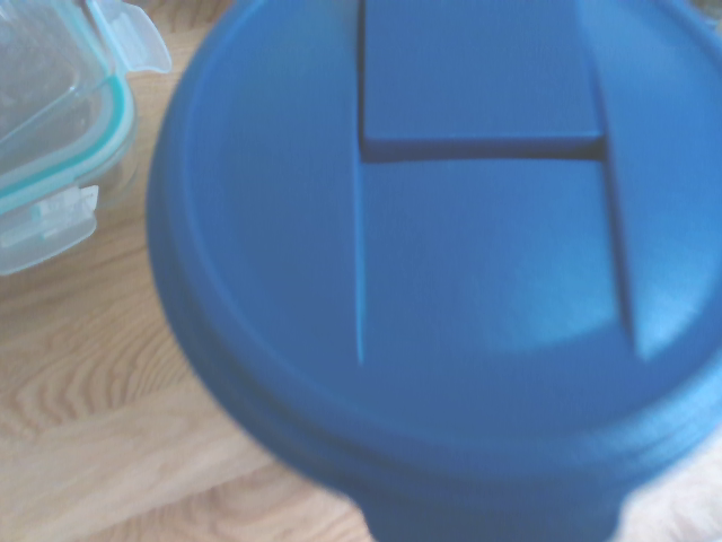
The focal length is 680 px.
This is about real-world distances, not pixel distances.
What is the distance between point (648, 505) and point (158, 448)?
0.229 m

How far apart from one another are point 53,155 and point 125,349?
0.321ft

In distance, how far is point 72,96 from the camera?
315 mm

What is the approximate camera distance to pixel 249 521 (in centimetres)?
30.8

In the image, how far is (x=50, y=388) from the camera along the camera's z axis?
0.329 metres

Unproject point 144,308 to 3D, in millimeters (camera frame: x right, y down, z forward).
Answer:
(-109, 18, 347)

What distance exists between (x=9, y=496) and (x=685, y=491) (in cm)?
31.1

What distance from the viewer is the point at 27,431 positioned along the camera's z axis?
321 mm

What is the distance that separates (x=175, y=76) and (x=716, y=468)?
35.6 cm

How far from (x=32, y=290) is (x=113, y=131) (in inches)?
3.84

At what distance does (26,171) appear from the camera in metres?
0.300

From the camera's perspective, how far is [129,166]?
1.224 ft

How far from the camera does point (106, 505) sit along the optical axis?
0.309 meters

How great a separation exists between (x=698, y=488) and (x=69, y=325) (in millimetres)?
314

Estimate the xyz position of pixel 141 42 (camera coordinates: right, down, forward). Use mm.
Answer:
(-108, -114, 342)

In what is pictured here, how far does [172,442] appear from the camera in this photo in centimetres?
32.1

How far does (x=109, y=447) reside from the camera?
31.9cm

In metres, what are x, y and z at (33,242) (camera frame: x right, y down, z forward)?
(-0.147, -0.014, 0.309)
